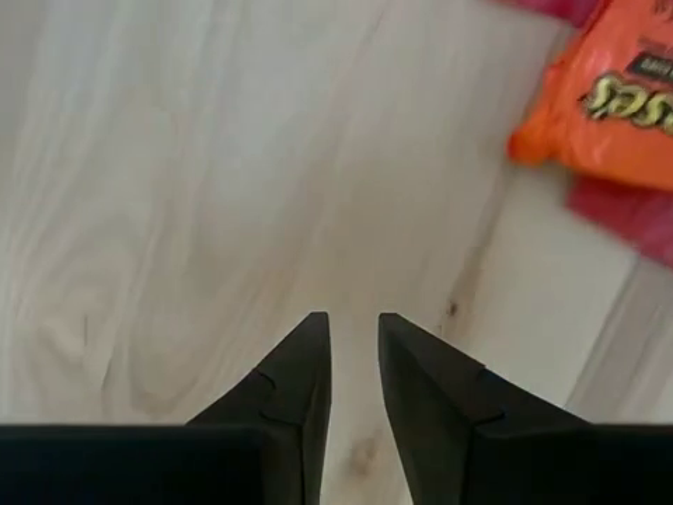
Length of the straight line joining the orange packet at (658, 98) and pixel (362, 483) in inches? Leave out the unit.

5

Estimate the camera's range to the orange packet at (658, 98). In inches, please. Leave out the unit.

5

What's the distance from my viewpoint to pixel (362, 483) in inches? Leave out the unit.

6

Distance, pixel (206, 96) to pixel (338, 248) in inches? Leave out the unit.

2

